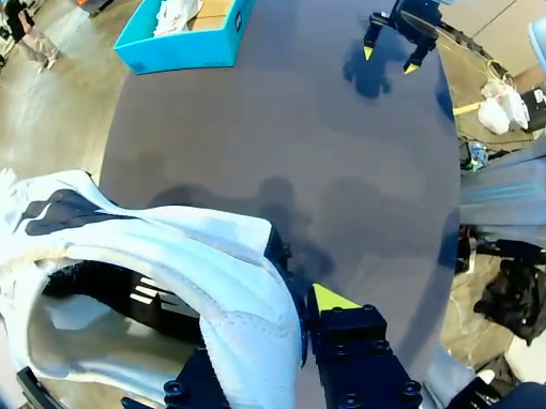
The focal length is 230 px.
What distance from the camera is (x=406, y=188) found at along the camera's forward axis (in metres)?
0.469

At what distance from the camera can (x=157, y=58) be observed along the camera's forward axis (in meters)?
0.424

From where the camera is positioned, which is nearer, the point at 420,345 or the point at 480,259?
the point at 420,345

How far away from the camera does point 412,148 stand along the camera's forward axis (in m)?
0.473

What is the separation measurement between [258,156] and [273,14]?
0.461m

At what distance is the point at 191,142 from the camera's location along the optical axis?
47.7cm

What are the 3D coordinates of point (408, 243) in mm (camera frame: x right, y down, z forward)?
(318, 95, 462)

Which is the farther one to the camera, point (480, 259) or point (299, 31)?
point (480, 259)

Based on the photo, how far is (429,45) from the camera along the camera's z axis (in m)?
0.246

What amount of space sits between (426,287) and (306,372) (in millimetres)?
373

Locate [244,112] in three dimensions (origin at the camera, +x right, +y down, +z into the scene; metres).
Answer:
(-0.067, -0.205, 0.480)

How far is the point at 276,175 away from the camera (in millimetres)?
473

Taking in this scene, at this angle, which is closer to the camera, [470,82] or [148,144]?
[148,144]

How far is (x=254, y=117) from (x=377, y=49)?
0.420 metres

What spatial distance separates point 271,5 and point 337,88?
373mm

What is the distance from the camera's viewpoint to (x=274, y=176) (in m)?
0.473

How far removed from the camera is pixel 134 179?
47.4 centimetres

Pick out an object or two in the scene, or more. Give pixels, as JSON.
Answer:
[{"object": "white shoe", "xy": [167, 258]}]
